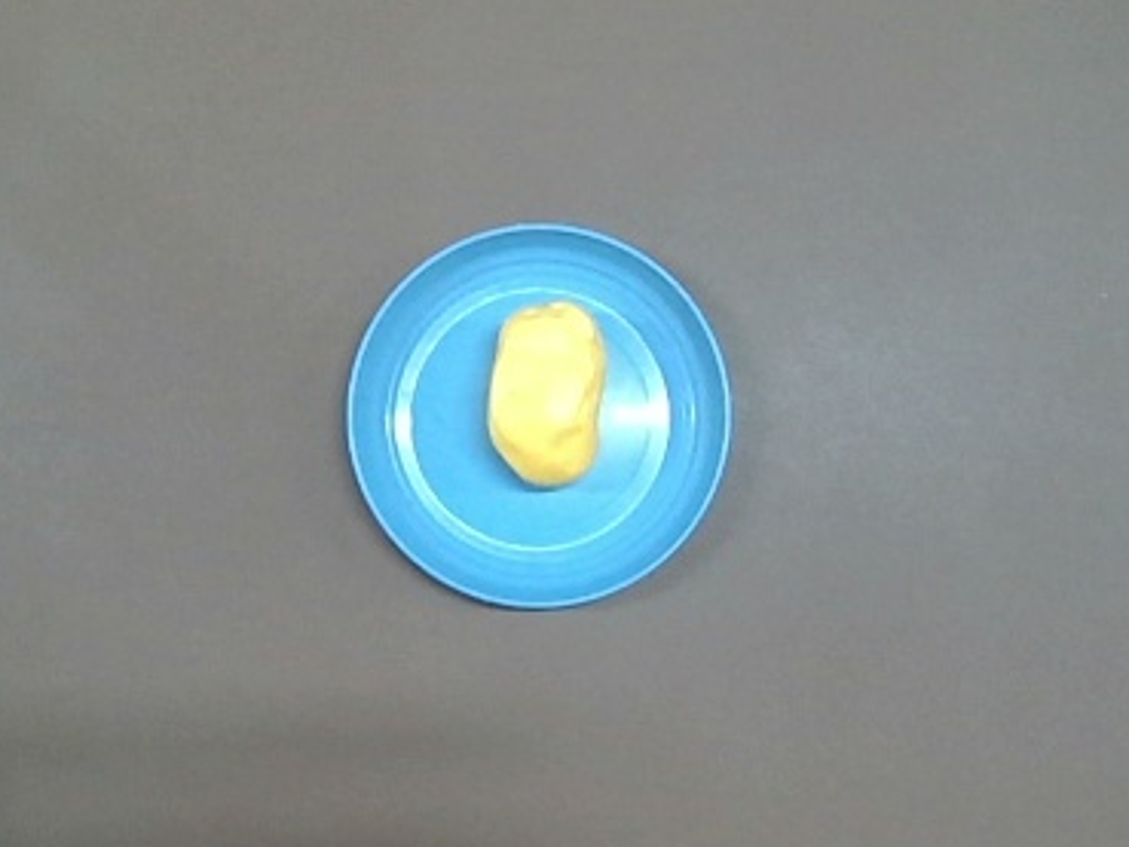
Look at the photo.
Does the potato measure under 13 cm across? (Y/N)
Y
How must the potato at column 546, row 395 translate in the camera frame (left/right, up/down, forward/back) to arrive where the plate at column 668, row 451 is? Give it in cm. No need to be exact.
right by 6, down by 2 and forward by 5
